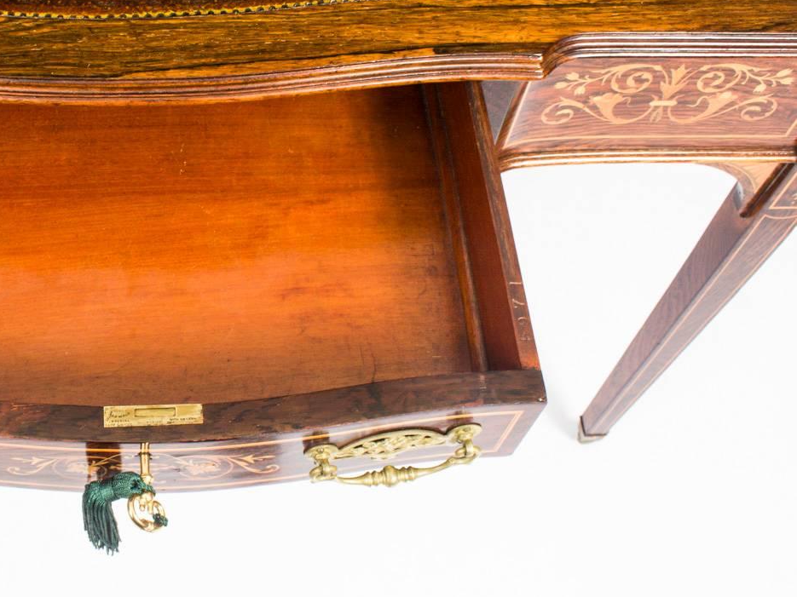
Query: What's the depth of the brass drawer handle at (392, 450) in this frame? No need to be exact. Reply in plain English.
Result: The brass drawer handle at (392, 450) sits about 122 cm away.
Query: Could you estimate how far the green tassel is from the camera? No need to be exact. Reply in plain English.
Result: It's about 121 cm away.
Query: depth of the surface at (174, 332)
No need to be exact. Reply in plain English.
Result: 132 cm or so.
Query: How far does the surface at (773, 169) lie from the point of view of this shot? No need to be exact. Reply in plain English.
Result: 128 cm from the camera.
Query: If you stretched a string from the green tassel at (104, 508) straight to the surface at (378, 350), how long would it be? No need to be exact. Reply in plain English.
Result: roughly 23 cm
Query: How far is the brass drawer handle at (392, 450) located from the surface at (773, 169)? No need to be exact. Reply in plain English.
Result: It's about 33 cm.
Query: So how far is the surface at (174, 332) from the surface at (408, 410)? No need to be exact. Reply in plain English.
Result: I'd say 21 cm.
